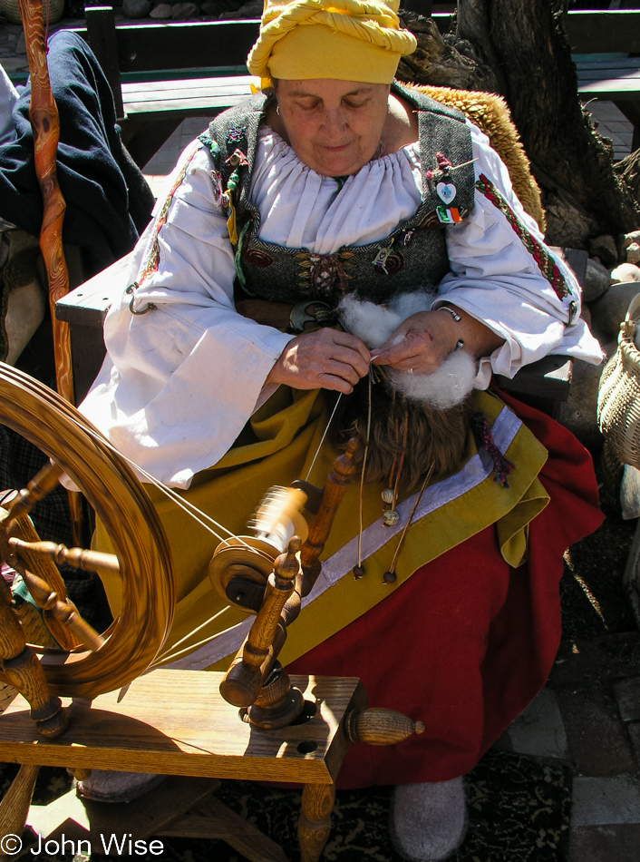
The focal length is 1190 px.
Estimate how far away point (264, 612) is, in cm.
123.2
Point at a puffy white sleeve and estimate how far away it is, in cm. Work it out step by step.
Position in the image: (181, 337)
Edge pixels: (168, 482), (198, 142)
Apparent size = √((198 - 168)² + (482 - 142)²) = 341 px
True size ≈ 45.1 cm
Distance from the camera = focal length × true size / apparent size = 1190 × 45.1 / 341 = 157.4 cm
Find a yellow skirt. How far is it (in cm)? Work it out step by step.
Position in the image: (335, 586)
Edge pixels: (107, 586), (542, 463)
Apparent size = √((542 - 107)² + (586 - 463)²) = 452 px
True size ≈ 59.3 cm
Distance from the camera = focal length × true size / apparent size = 1190 × 59.3 / 452 = 156.1 cm
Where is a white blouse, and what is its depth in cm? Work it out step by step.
Position in the image: (233, 354)
Edge pixels: (110, 350), (534, 223)
Apparent size = √((534 - 110)² + (350 - 223)²) = 443 px
True size ≈ 58.7 cm
Distance from the camera = focal length × true size / apparent size = 1190 × 58.7 / 443 = 157.7 cm
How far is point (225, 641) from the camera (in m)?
1.56
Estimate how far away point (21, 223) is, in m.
1.91
